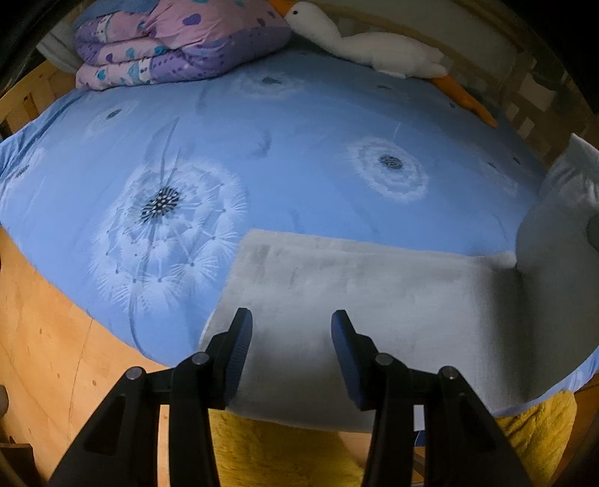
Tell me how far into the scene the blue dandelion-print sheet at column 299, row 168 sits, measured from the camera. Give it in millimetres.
260 mm.
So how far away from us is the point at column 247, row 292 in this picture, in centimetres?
17.2 cm.
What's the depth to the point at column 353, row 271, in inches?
7.6 in.
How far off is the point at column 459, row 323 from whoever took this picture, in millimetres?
179 mm.
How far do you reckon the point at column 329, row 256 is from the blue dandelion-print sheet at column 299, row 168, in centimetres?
12.4 cm.
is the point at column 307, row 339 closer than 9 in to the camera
Yes.
